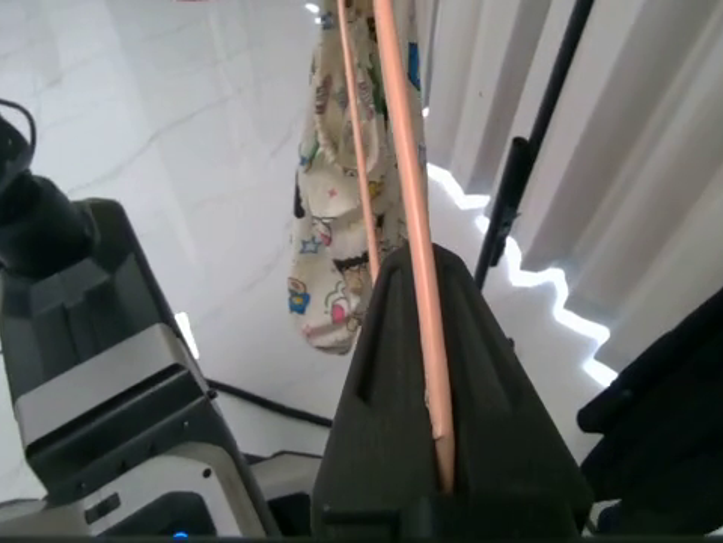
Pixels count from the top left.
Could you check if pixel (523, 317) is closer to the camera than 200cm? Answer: Yes
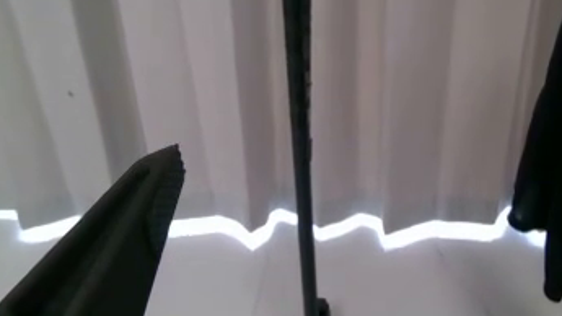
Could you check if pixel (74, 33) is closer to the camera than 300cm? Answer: Yes
